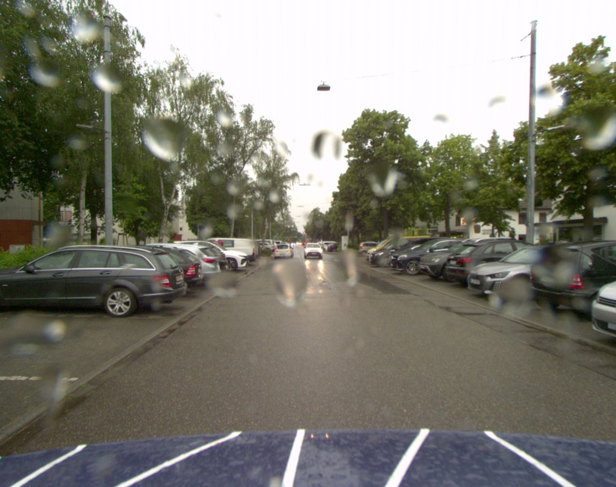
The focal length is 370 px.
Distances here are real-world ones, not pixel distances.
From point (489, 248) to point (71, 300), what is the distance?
11951mm

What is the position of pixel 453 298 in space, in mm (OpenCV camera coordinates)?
(4454, 1704, 11379)

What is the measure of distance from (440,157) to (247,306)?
30.5 m

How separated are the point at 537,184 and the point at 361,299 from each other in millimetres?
13015

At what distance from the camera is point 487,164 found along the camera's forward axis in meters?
28.0

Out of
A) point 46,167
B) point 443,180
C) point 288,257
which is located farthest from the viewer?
point 288,257

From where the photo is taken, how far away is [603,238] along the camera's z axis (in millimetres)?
29198

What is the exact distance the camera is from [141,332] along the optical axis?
681cm

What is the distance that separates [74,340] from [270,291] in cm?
694

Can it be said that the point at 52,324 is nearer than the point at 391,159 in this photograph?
Yes

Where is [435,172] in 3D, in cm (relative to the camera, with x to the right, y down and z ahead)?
(1184, -661, 3437)

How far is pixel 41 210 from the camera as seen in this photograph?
3482 cm

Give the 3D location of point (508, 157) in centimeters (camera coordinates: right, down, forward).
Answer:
(1090, -467, 2028)

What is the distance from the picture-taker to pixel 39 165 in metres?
20.1

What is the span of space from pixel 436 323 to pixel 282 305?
395cm

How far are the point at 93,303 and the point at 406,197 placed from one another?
26379mm

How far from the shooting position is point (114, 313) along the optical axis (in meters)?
7.29

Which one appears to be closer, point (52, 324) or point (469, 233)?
point (52, 324)

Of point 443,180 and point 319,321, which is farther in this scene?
point 443,180

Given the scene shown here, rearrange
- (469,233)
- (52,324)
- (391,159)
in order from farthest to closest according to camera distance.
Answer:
(469,233) → (391,159) → (52,324)

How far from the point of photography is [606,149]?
15867 millimetres

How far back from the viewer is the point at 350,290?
12404 millimetres

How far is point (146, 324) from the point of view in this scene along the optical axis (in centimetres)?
750
